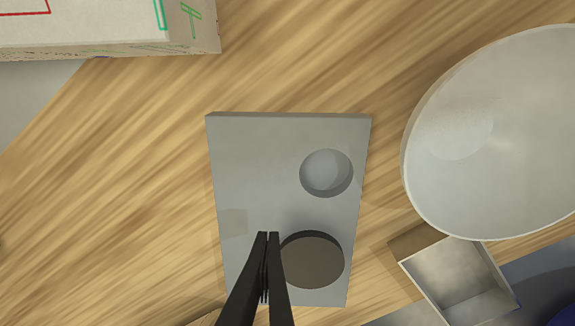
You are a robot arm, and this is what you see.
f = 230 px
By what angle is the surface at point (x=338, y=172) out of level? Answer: 0 deg
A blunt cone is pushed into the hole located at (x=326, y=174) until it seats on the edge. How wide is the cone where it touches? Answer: 1.2 inches
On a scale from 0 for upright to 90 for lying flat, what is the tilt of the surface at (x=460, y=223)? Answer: 21 deg
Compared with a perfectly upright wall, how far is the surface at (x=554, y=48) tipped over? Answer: 29 deg
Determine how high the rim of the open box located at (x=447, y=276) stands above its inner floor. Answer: 0.7 inches
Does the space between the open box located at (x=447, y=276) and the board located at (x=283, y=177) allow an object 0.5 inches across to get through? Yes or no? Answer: Yes
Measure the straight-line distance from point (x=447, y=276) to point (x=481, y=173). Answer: 3.6 inches
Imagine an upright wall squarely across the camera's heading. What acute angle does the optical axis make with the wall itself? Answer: 22 deg
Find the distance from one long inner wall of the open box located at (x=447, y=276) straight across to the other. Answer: 1.8 inches
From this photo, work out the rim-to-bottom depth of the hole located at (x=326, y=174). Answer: 0.4 inches
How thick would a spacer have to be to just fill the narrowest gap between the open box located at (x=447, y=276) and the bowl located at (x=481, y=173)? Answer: 0.5 inches
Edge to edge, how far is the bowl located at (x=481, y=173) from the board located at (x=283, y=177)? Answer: 0.6 inches
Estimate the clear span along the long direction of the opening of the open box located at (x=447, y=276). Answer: 3.4 inches
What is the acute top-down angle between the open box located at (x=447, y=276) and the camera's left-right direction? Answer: 52 deg
